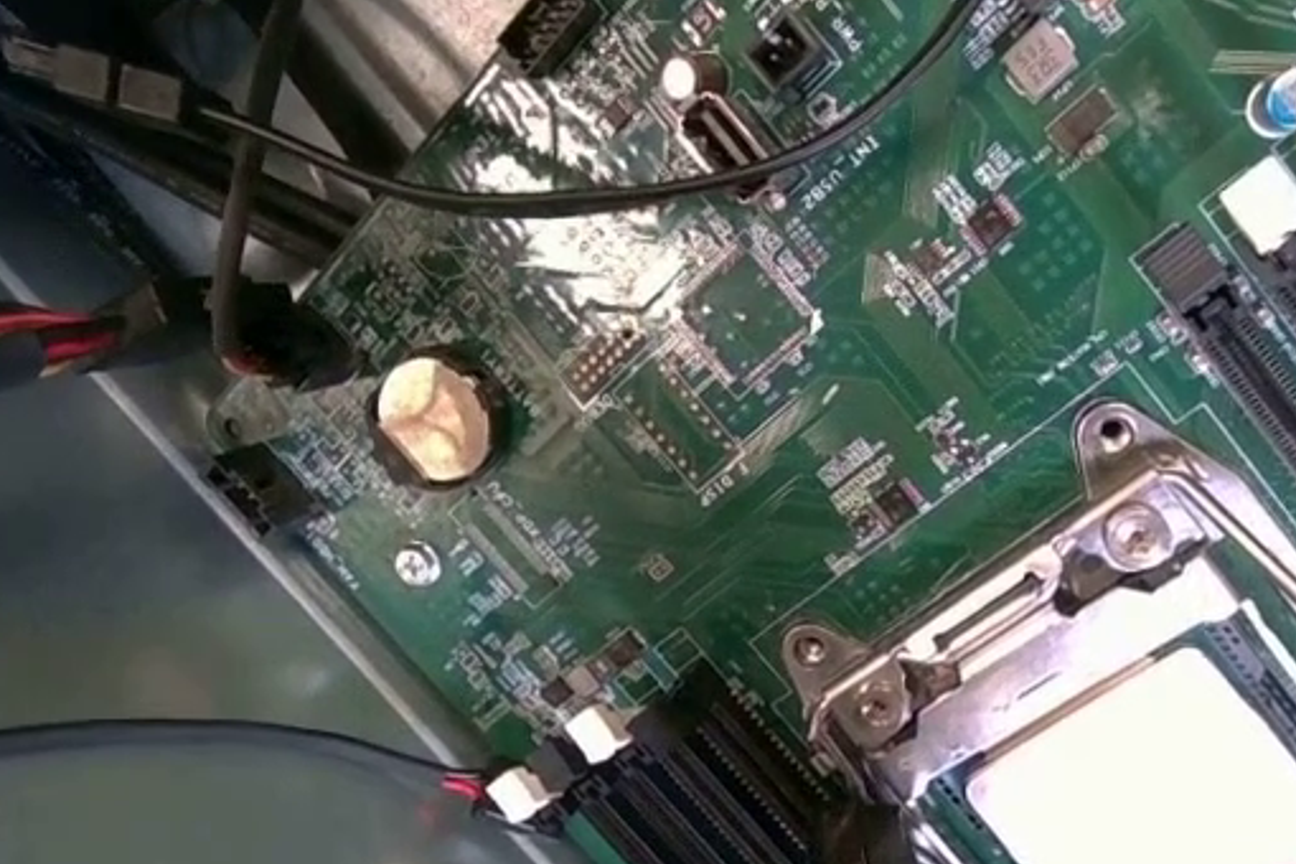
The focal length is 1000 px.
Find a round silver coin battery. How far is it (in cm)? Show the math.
Location: (440, 420)
Opposite edges: (402, 364), (475, 474)
Size in the image = sqrt((475 - 402)^2 + (474 - 364)^2) = 132 px
Real size ≈ 2.1 cm
Depth = focal length * real size / size in the image = 1000 * 2.1 / 132 = 15.9 cm
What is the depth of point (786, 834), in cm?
17.1
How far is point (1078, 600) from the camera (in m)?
0.143
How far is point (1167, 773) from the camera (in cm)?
14.6
